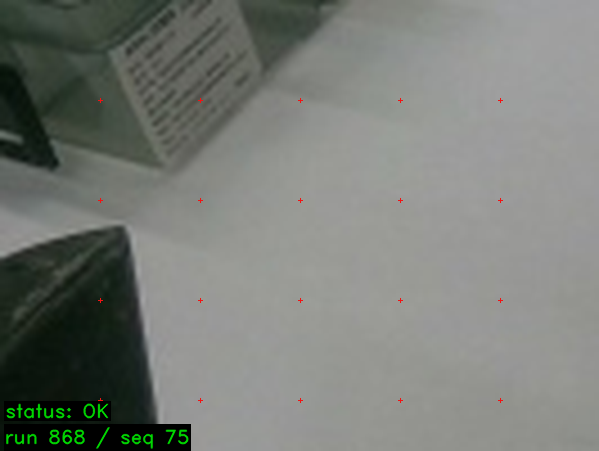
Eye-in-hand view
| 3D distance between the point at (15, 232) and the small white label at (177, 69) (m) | 0.048 |
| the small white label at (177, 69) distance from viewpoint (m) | 0.213 |
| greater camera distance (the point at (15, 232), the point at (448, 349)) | point at (15, 232) |
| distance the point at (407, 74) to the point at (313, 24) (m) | 0.033 |
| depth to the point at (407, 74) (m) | 0.226 |
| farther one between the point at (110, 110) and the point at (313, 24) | point at (313, 24) |
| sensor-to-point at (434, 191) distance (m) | 0.196 |
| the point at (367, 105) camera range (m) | 0.222 |
